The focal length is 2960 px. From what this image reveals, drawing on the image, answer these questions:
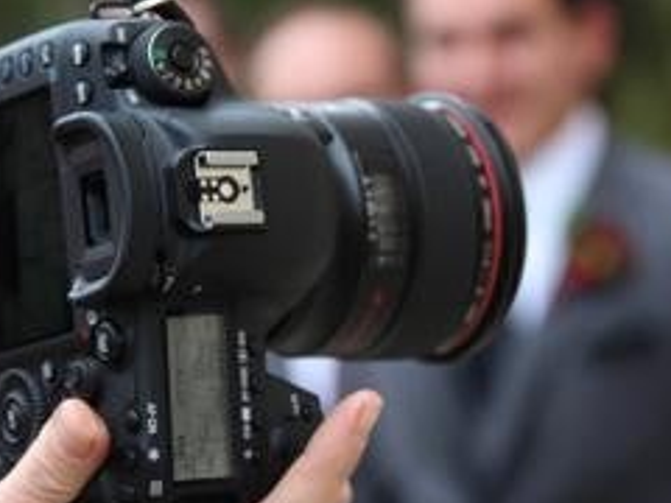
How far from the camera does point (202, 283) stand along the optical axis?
1.99 metres

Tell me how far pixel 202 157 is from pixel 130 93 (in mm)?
76

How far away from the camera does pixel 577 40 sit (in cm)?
444

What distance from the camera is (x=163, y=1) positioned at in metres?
2.08

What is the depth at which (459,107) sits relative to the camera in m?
2.35

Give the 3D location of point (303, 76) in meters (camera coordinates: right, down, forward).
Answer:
(-0.05, -0.29, 4.95)

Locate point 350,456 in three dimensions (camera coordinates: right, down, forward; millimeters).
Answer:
(10, 136, 1964)

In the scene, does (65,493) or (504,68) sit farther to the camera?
(504,68)

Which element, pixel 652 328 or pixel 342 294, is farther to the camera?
pixel 652 328

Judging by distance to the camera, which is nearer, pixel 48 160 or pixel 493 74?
pixel 48 160

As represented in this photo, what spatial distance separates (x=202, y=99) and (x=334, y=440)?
0.85ft

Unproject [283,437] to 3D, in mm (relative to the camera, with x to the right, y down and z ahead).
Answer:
(-35, 127, 2023)

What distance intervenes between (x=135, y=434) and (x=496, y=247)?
1.36ft

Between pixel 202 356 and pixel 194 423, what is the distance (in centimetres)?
5

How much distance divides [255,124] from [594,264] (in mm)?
2089

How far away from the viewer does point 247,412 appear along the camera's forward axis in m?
2.02

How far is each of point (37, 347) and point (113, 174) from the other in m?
0.16

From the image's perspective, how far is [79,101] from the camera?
2012 millimetres

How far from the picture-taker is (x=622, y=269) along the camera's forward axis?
4.08 metres

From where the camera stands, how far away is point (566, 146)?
13.8ft

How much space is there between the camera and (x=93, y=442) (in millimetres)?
1918
